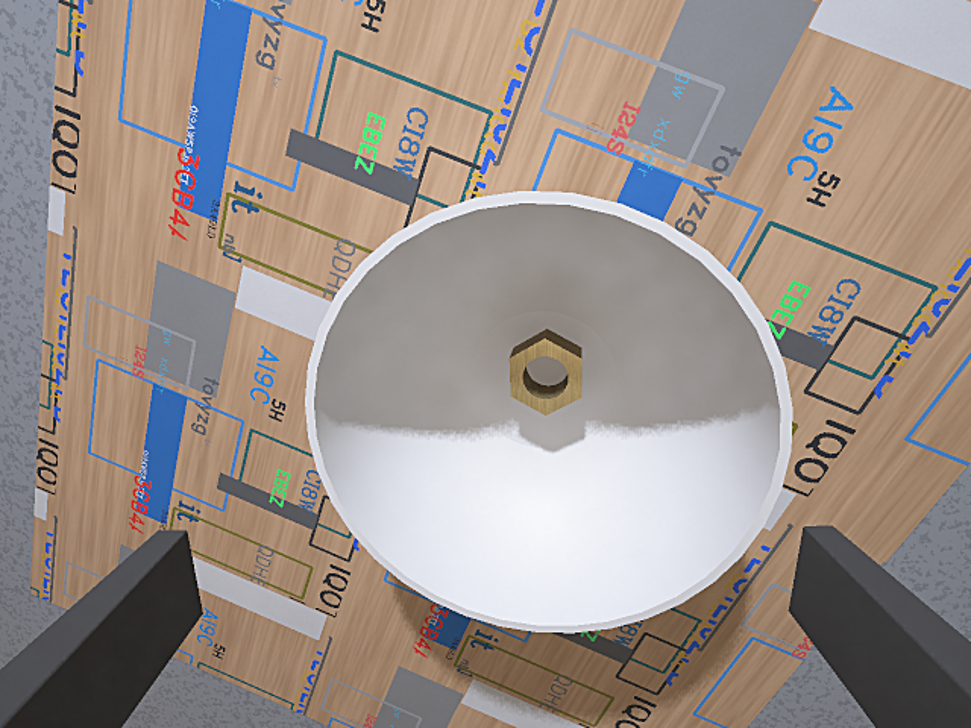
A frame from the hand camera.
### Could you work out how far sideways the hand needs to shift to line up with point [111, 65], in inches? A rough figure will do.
6 in left.

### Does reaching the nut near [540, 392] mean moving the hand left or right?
Right.

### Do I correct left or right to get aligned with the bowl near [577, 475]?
Right.

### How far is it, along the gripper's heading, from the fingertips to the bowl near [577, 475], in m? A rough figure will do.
0.12 m.

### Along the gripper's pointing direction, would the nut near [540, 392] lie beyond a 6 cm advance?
Yep.

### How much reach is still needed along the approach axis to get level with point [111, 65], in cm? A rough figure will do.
14 cm.

